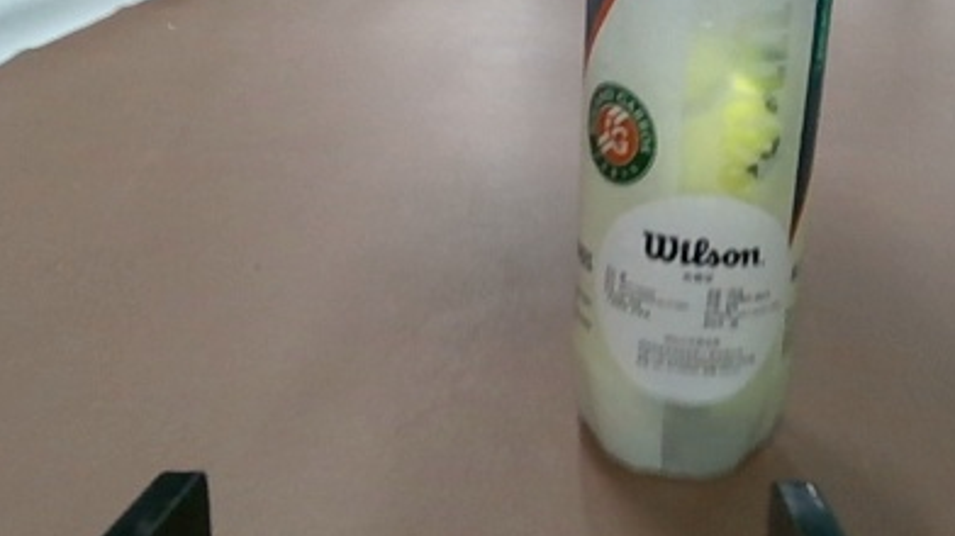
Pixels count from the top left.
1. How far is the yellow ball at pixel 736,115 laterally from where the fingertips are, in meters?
From here, 0.063 m to the right.
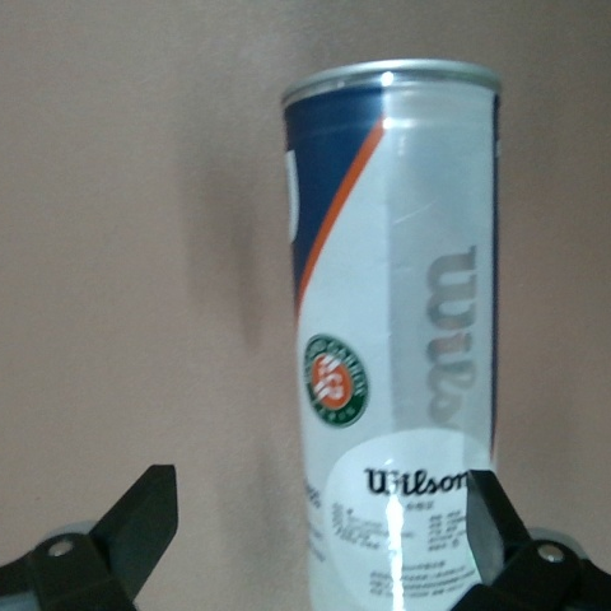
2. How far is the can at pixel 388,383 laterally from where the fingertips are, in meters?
From here, 0.021 m to the right.
